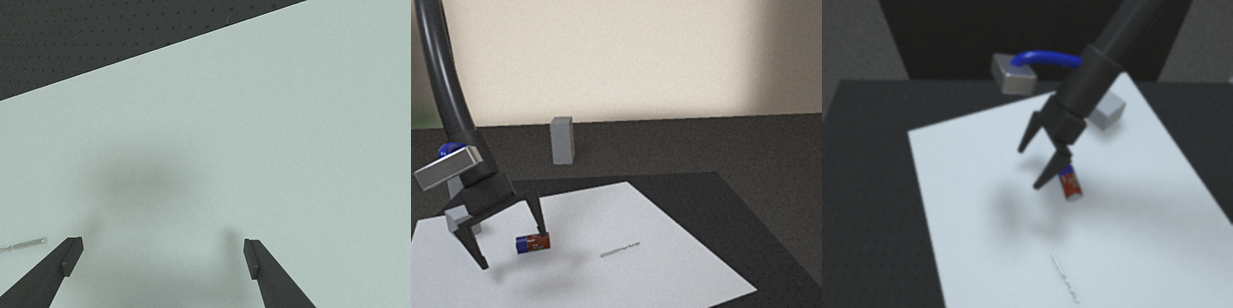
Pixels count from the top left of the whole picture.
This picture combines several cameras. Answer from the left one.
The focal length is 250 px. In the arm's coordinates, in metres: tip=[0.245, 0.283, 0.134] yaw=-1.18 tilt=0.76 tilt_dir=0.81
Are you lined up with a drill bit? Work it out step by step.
Drill bit: pixel (16, 246)
Where the gripper would land if lowered straight down: (188, 241)
Gap right in the image ≈ -0.144 m
Gap up in the image ≈ -0.006 m
Image right, in the arm's axes = (cos(yaw), sin(yaw)) = (cos(-1.18), sin(-1.18)) = (0.381, -0.925)
Image up, in the arm's axes = (-sin(yaw), cos(yaw)) = (0.925, 0.381)
Move = gap right × image right + gap up × image up = -0.144 × (0.381, -0.925) + (-0.006) × (0.925, 0.381) = (-0.060, 0.131) m
Goal = tip + move = (0.245, 0.283) + (-0.060, 0.131) = (0.185, 0.414) m
Length of the move = √((-0.060)² + 0.131²) = 0.144 m
Lined up (within 0.02 m)? 0.144 ≥ 0.02, so no
